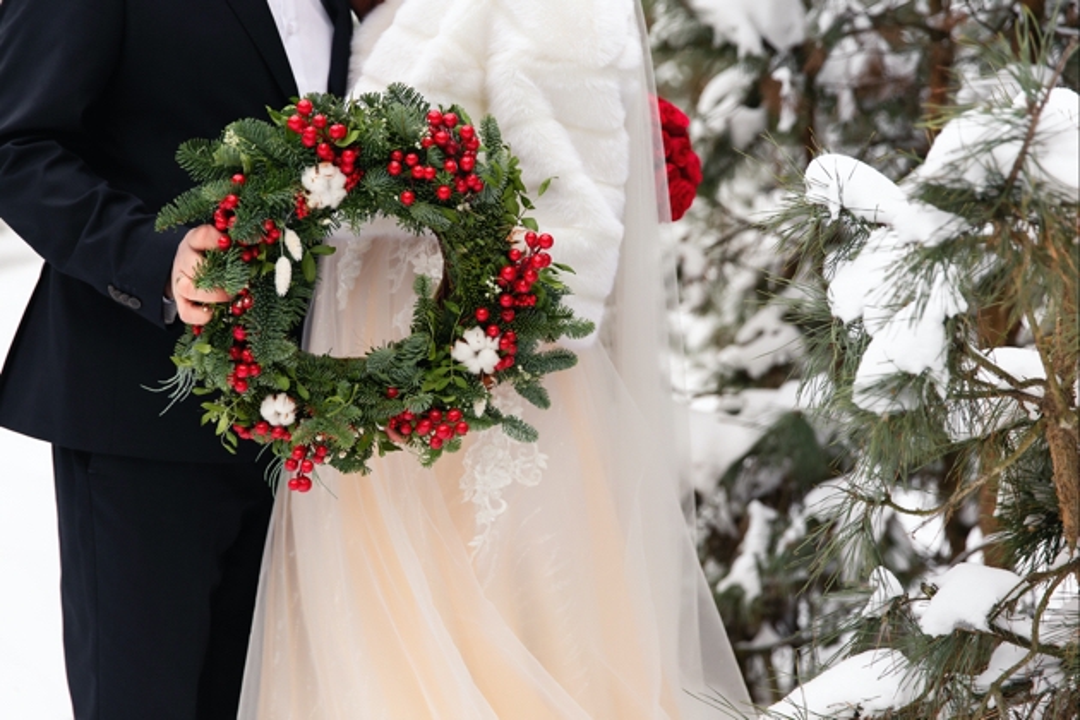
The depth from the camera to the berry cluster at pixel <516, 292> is 1.50 metres.
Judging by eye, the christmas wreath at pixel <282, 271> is 1.45 metres from the camera.
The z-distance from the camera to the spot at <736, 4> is 2.28 metres.
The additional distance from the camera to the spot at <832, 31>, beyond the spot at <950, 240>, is 0.97 metres.
